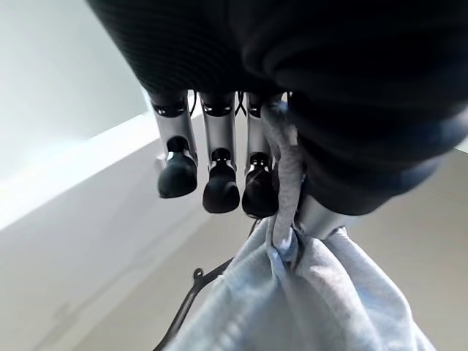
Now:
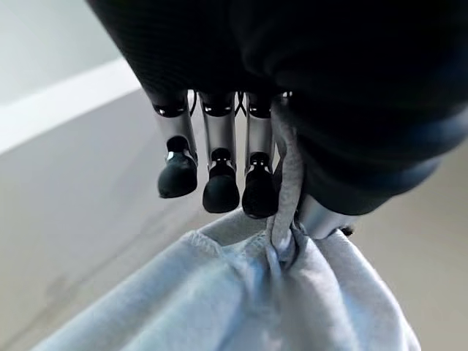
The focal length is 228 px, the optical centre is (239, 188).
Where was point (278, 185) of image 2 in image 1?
on the gripper
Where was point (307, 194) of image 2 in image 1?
on the gripper
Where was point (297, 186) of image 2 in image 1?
on the gripper
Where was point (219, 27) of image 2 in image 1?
on the gripper
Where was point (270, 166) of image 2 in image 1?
on the gripper
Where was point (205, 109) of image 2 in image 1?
on the gripper
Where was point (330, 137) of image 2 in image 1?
on the gripper
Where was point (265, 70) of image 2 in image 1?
on the gripper
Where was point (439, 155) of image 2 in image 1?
on the gripper
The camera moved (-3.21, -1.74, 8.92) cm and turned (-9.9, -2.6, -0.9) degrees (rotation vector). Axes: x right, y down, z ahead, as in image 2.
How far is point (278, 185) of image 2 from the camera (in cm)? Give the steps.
Match in image 1: it moves with the camera, so can't triangulate
Depth by eye ≈ 11.4 cm
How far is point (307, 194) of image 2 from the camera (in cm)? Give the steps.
Match in image 1: it moves with the camera, so can't triangulate
Depth by eye ≈ 9.9 cm
